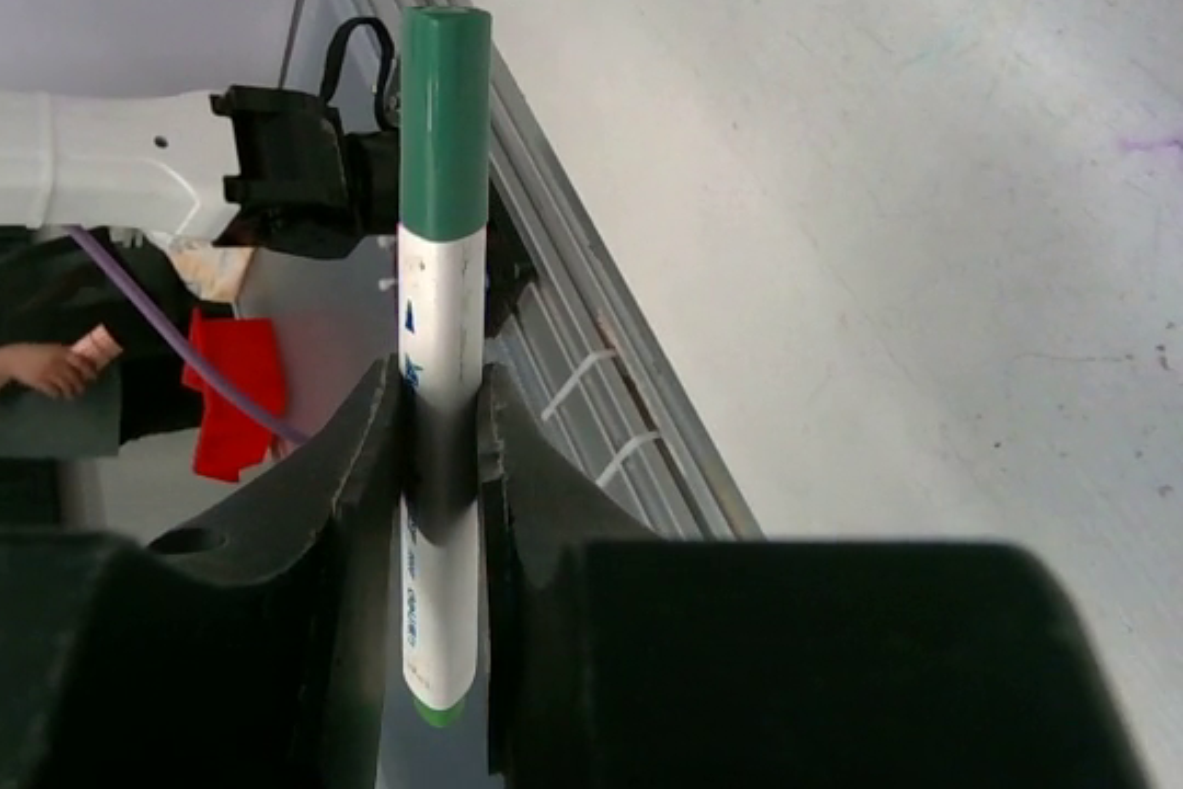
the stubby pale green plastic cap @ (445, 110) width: 1.2 centimeters
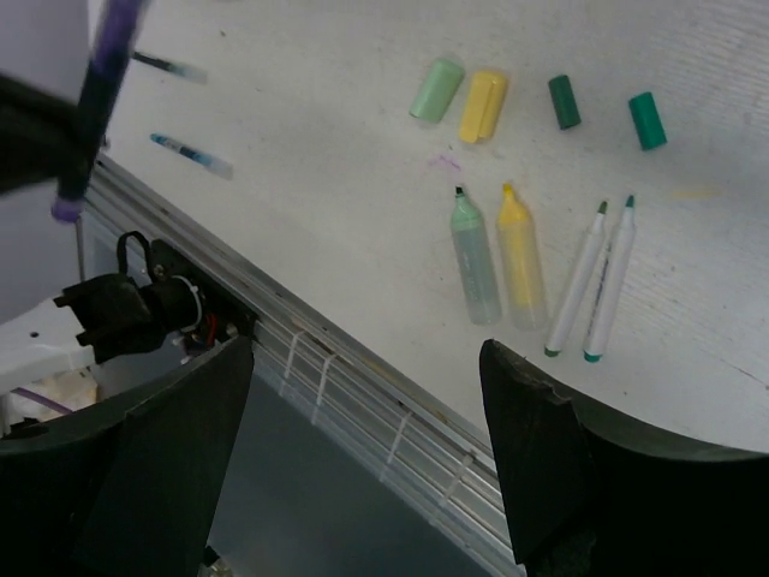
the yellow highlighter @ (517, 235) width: 2.3 centimeters
